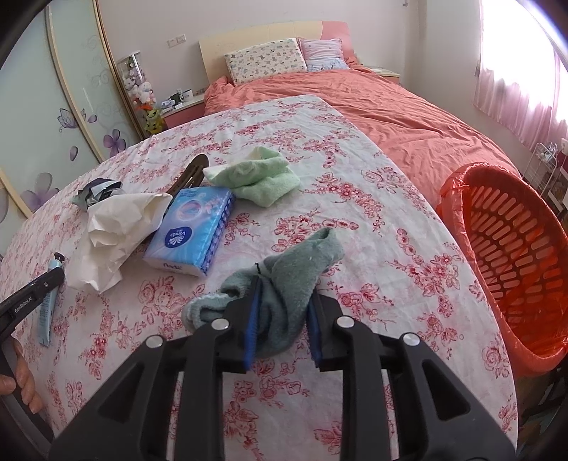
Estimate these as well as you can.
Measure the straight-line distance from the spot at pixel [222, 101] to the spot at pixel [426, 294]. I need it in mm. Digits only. 1514
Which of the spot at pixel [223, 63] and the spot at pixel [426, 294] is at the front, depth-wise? spot at pixel [426, 294]
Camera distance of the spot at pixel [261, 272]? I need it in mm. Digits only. 118
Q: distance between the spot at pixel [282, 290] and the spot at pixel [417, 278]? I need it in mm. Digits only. 90
